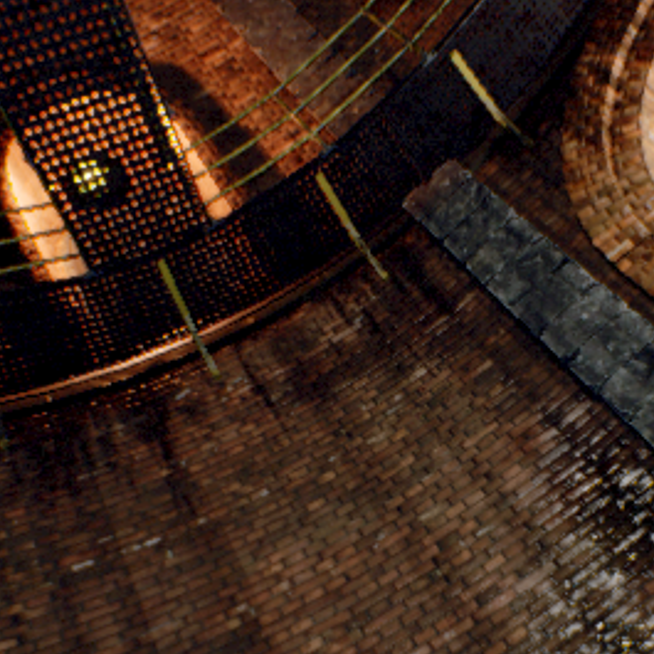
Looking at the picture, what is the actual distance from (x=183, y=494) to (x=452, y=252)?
3.19 metres

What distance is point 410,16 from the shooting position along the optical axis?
9.29 m

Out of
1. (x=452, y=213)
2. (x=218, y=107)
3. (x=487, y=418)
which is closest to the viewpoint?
(x=487, y=418)

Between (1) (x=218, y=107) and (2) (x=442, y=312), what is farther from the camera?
(1) (x=218, y=107)

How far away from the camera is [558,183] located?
7.25 meters

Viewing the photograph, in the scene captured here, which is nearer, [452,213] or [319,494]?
[319,494]

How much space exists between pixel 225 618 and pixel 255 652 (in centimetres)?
37

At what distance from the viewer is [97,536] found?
20.8 feet

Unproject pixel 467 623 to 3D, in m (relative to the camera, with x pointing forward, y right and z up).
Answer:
(5.18, 0.98, -2.06)

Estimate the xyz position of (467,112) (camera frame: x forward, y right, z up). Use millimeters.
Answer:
(7790, 1397, 2004)

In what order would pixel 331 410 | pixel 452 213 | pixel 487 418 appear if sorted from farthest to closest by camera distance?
pixel 452 213 → pixel 331 410 → pixel 487 418

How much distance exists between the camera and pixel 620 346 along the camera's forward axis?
19.1 ft

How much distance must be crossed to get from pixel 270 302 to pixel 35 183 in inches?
145

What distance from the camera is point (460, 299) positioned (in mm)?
7187

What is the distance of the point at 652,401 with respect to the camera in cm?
543

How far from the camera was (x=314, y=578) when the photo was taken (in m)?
5.75

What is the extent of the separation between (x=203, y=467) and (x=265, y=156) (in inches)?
160

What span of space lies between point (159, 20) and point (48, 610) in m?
7.30

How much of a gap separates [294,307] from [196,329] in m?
0.97

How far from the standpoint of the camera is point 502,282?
679 centimetres

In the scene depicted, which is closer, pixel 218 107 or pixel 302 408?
pixel 302 408

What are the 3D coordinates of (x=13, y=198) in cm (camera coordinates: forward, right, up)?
(931, -326, 128)

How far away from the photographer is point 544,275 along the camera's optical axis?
6582 millimetres
